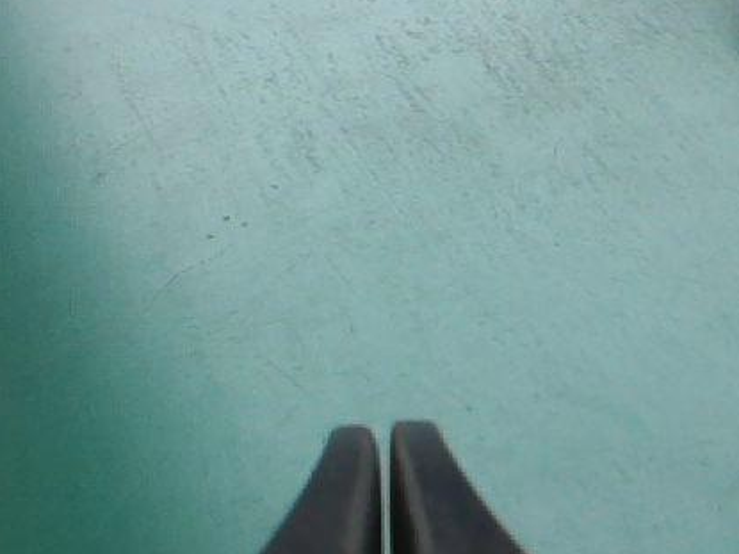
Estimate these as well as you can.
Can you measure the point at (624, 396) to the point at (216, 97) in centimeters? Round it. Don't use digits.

twenty-eight centimetres

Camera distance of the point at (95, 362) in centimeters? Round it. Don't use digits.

thirty-six centimetres

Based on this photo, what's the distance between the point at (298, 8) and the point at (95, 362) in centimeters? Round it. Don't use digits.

twenty-eight centimetres

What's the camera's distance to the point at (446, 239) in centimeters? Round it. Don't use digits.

forty centimetres

